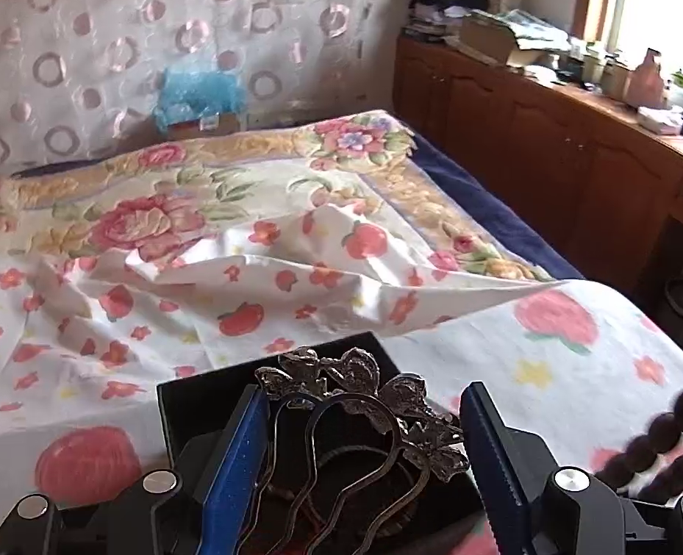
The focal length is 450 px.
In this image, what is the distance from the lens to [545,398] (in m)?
0.297

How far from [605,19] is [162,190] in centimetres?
186.0

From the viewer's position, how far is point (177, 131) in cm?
165.6

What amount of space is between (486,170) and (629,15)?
0.994 meters

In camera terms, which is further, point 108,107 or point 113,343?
point 108,107

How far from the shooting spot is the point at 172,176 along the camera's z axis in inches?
43.81

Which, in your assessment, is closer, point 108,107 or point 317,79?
point 108,107

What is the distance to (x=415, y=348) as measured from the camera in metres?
0.332

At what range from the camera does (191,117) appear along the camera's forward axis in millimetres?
1703

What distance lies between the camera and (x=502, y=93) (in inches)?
60.80

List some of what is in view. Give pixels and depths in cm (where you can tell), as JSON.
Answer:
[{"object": "black box", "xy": [191, 406], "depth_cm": 23.0}, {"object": "silver hair comb", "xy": [359, 442]}]

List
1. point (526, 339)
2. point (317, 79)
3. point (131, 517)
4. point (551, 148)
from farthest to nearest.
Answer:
point (317, 79) → point (551, 148) → point (526, 339) → point (131, 517)

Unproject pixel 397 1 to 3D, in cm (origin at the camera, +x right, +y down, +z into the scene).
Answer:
(25.3, -133.2, 188.3)

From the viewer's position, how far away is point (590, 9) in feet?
4.716

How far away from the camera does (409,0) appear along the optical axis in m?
1.903

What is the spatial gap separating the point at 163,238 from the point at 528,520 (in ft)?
3.084

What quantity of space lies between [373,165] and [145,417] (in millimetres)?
1055

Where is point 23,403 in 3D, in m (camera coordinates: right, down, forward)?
(-0.394, 0.152, 0.440)
